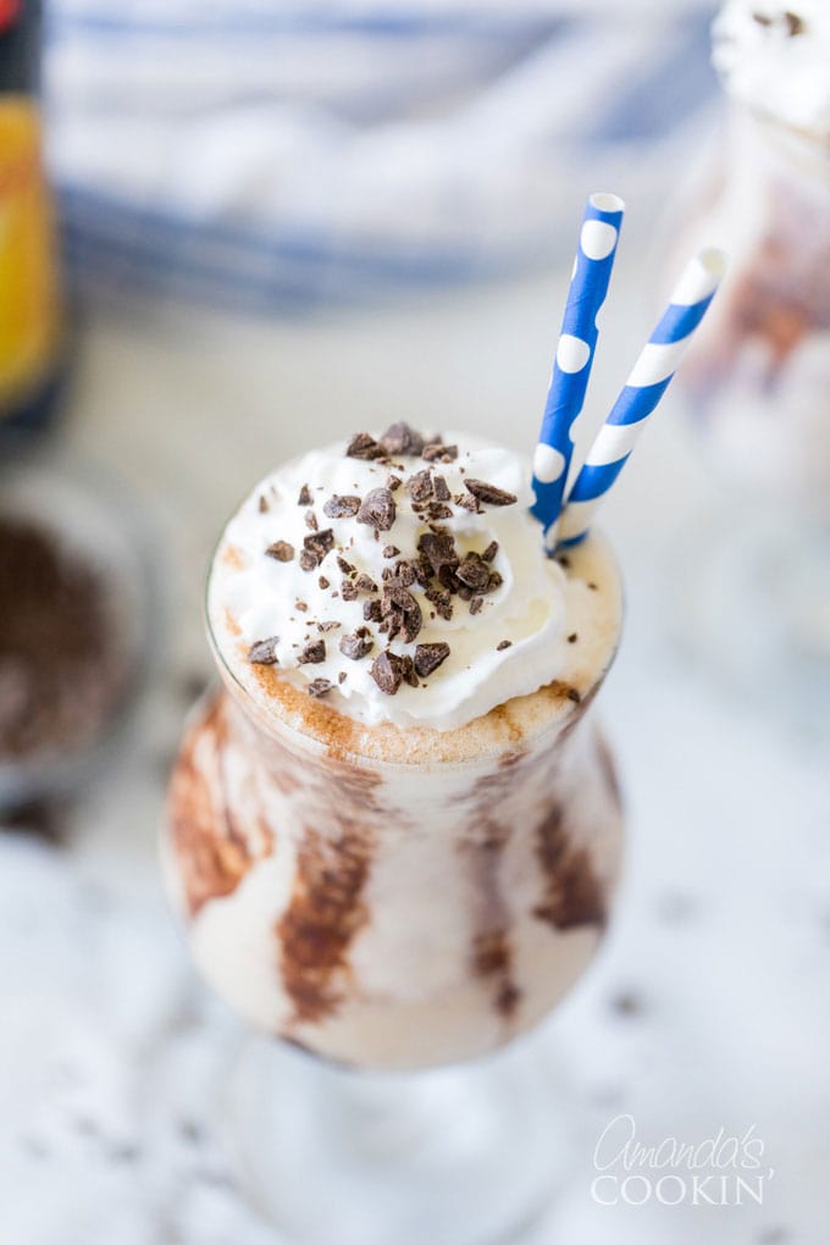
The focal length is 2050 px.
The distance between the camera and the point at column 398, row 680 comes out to 36 centimetres.
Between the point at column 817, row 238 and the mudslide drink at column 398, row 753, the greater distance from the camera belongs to the point at column 817, row 238.
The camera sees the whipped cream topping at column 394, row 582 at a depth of 37 centimetres.
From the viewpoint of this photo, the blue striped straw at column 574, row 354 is 36 centimetres away.
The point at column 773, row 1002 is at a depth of 52 centimetres.
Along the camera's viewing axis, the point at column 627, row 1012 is 52 centimetres out.
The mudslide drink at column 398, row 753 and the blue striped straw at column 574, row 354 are 8 centimetres apart.
